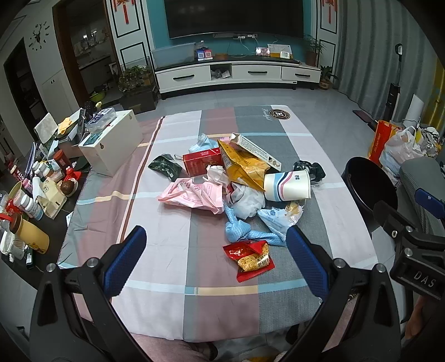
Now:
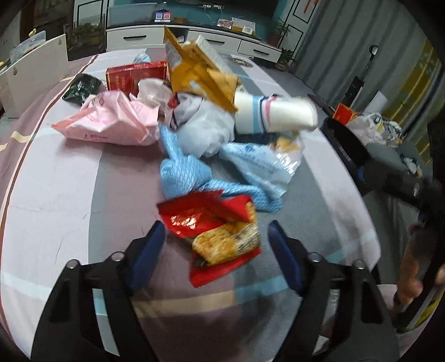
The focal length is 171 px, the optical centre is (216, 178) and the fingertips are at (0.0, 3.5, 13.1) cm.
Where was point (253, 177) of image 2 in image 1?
[272, 229]
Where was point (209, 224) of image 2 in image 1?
[246, 253]
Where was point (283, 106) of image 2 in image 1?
[291, 186]
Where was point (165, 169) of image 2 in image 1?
[228, 227]
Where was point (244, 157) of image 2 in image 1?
[267, 218]
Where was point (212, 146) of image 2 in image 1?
[251, 214]
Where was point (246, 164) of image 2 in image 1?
[269, 222]
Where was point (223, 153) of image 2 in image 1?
[258, 215]
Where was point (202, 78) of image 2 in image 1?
[243, 175]
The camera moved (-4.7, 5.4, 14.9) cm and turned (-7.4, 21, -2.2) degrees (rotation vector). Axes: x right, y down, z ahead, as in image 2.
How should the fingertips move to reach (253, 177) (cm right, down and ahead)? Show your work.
In image 1: (272, 229)
Lens distortion: too large to triangulate
Depth by eye ≈ 15.8 cm
Right of the camera = (x - centre x) · depth / focal length = (253 - 216) · 15.8 / 171 = 3.4 cm
Down from the camera = (y - centre y) · depth / focal length = (177 - 178) · 15.8 / 171 = -0.1 cm
Offset = (right, down, depth) - fingertips = (3.4, -0.1, 15.8) - (0.0, 3.5, 13.1) = (3.4, -3.6, 2.7) cm
Would closing now pinch that exact spot? no
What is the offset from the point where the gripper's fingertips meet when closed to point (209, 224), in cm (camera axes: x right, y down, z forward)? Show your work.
In image 1: (246, 253)
Lens distortion: too large to triangulate
Depth by eye ≈ 11.1 cm
Right of the camera = (x - centre x) · depth / focal length = (209 - 216) · 11.1 / 171 = -0.5 cm
Down from the camera = (y - centre y) · depth / focal length = (224 - 178) · 11.1 / 171 = 3.0 cm
Offset = (right, down, depth) - fingertips = (-0.5, 3.0, 11.1) - (0.0, 3.5, 13.1) = (-0.5, -0.5, -2.0) cm
Would closing now pinch that exact spot? yes
